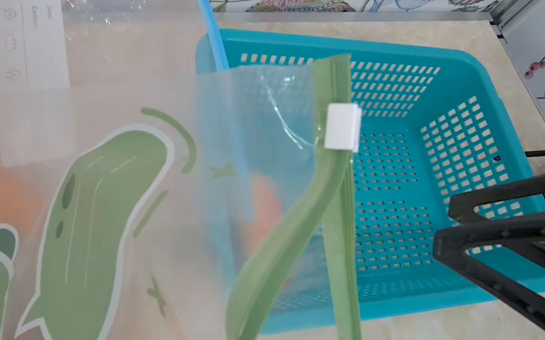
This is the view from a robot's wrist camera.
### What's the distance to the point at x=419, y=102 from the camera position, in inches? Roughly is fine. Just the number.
20

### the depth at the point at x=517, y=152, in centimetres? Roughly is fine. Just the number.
43

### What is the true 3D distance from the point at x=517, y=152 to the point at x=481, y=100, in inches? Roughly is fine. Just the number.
3

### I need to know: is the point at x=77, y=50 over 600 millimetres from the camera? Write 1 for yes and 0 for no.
0

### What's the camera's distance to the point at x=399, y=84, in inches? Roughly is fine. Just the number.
19

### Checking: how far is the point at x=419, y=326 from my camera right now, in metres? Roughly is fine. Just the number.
0.43

